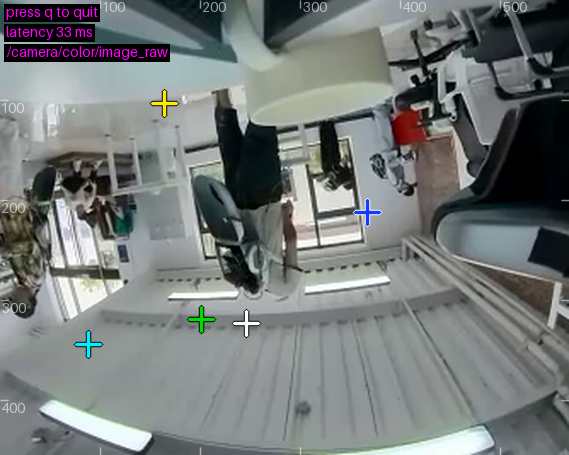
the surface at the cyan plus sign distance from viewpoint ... 3.2 m
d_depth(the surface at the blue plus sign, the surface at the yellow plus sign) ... 2.8 m
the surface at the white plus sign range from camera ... 3.7 m
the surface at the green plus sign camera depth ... 3.8 m
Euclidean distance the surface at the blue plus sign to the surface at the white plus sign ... 2.9 m
